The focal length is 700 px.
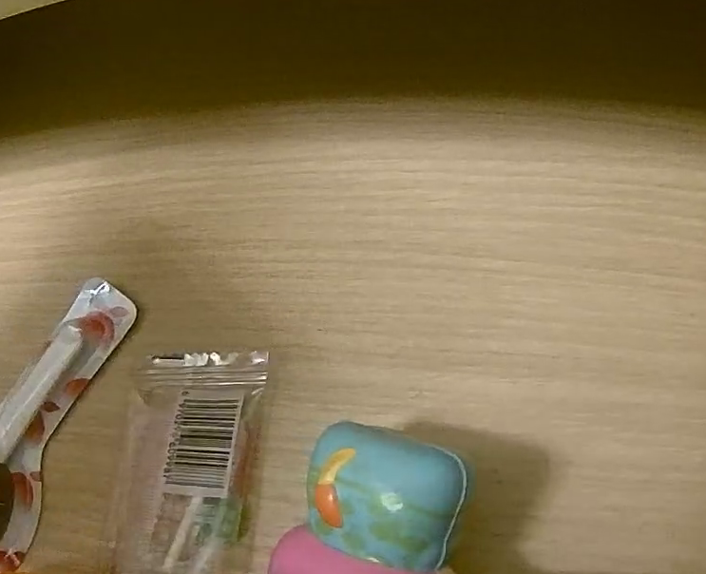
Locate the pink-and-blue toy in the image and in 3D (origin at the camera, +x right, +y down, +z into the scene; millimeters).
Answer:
[364, 548], at (2, 41, 109)

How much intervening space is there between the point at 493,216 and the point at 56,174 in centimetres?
13.0

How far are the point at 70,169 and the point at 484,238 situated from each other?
0.124 meters

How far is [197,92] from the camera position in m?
0.206

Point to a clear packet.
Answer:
(193, 472)

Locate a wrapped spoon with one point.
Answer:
[12, 453]

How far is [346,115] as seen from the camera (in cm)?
19.0

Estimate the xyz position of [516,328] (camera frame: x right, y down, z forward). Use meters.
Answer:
(0.037, 0.009, 0.161)

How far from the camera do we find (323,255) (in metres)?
0.177

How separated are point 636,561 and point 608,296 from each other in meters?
0.060

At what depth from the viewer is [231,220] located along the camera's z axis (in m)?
0.187

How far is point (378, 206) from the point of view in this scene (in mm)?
178

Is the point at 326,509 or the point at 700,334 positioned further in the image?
the point at 700,334

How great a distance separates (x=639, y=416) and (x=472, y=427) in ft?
0.123

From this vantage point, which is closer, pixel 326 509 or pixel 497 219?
pixel 326 509

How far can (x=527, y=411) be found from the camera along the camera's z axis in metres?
0.155

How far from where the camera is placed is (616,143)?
173 mm

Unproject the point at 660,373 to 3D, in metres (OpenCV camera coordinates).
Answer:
(0.069, 0.017, 0.151)

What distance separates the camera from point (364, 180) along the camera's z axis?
18.1cm
